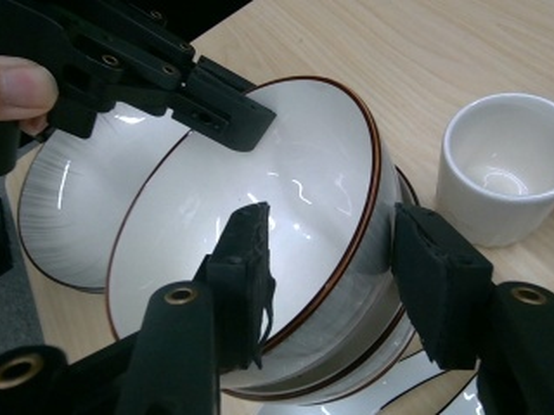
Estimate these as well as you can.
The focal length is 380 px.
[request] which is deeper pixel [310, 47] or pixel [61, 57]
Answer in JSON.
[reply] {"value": "pixel [310, 47]"}
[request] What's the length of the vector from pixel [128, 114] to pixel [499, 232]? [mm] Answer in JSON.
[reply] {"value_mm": 285}
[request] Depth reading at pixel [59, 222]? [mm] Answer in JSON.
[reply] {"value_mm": 291}
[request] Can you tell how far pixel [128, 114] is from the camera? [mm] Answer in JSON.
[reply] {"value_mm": 317}
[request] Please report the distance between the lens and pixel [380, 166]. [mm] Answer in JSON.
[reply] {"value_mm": 94}
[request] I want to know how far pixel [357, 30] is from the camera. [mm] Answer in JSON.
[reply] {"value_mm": 329}
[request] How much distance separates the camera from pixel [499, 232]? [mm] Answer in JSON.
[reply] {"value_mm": 192}
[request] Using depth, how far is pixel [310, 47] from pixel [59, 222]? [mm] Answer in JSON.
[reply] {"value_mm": 252}
